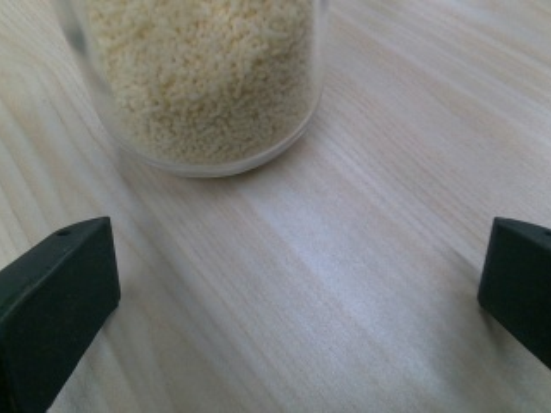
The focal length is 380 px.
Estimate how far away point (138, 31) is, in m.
0.104
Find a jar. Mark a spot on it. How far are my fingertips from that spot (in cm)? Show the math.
Where the fingertips would meet: pixel (294, 228), depth ≈ 11.2 cm
Jar: pixel (202, 67), depth ≈ 11.0 cm
Forward = object depth − fingertip depth = 11.0 − 11.2 = -0.2 cm
Right of the fingertips ≈ -2.7 cm
Down from the fingertips ≈ -4.7 cm
Distance = √(forward² + right² + down²) = √((-0.2)² + (-2.7)² + (-4.7)²) = 5.4 cm
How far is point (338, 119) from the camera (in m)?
0.166
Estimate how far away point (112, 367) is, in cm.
12.0
